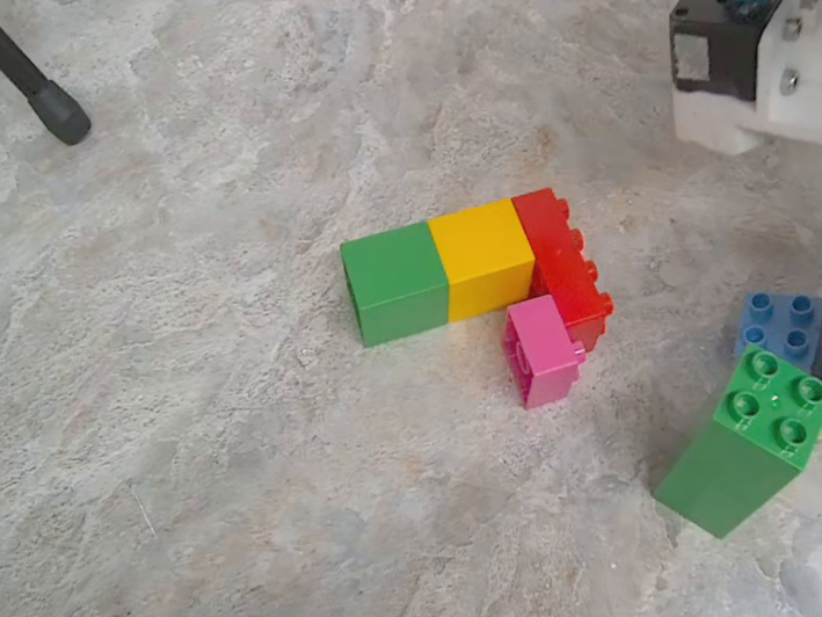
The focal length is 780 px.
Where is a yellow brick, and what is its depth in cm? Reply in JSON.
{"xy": [482, 239], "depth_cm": 32.2}
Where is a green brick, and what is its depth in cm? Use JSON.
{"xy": [753, 447], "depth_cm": 24.4}
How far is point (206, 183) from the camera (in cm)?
36.5
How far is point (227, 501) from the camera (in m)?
0.301
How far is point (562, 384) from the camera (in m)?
0.310
